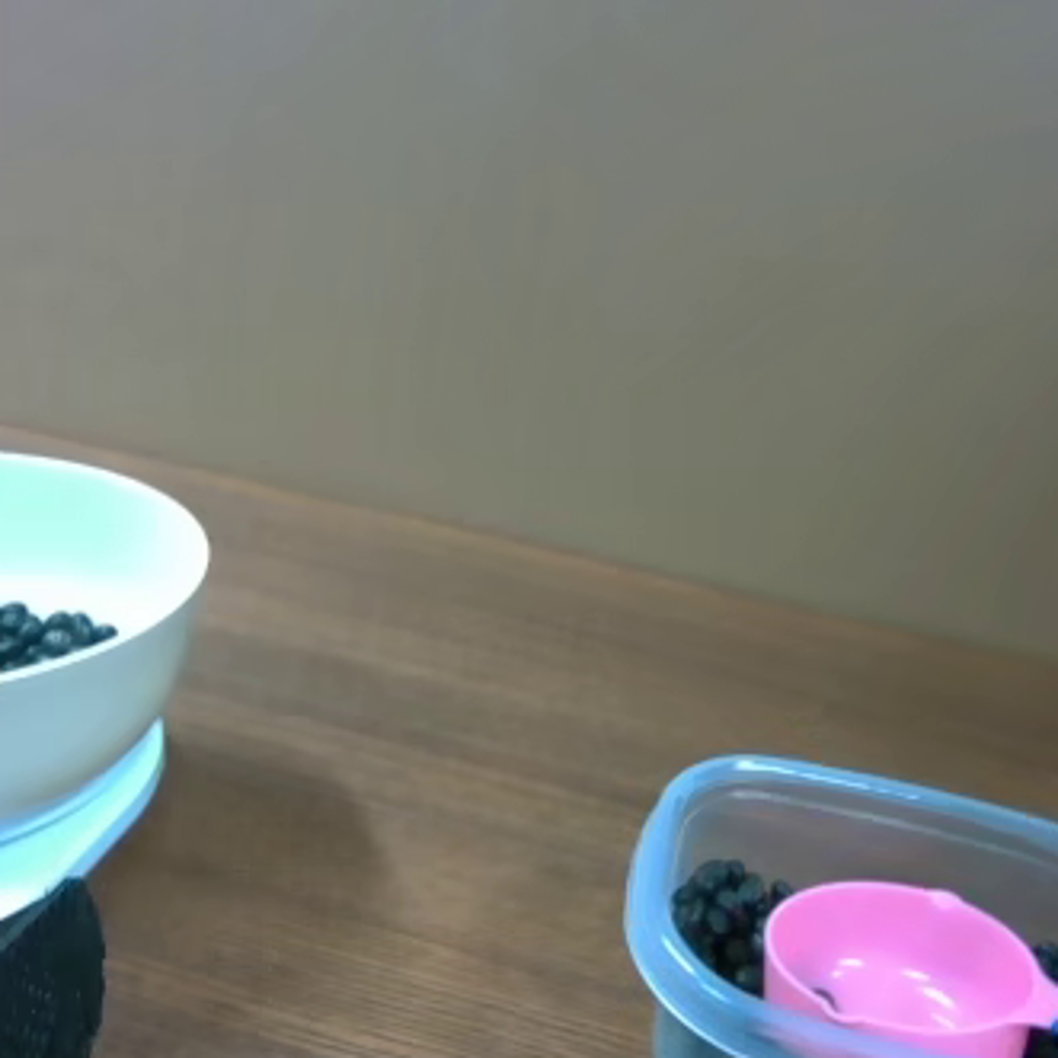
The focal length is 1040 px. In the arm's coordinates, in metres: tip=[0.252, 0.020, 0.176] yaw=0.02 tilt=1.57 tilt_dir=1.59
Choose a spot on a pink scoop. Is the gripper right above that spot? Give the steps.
Pink scoop: at (896, 960)
Spot straight below the gripper: below the picture
Error right in the picture ≈ 0.113 m
Error up in the picture ≈ 0.162 m
Picture right, in the arm's axes = (cos(yaw), sin(yaw)) = (cos(0.02), sin(0.02)) = (1.000, 0.020)
Picture up, in the arm's axes = (-sin(yaw), cos(yaw)) = (-0.020, 1.000)
Move = error right × picture right + error up × picture up = 0.113 × (1.000, 0.020) + 0.162 × (-0.020, 1.000) = (0.110, 0.164) m
New position = tip + move = (0.252, 0.020) + (0.110, 0.164) = (0.362, 0.184) m
Distance to move = √(0.110² + 0.164²) = 0.197 m
Lined up (within 0.02 m)? 0.197 ≥ 0.02, so no
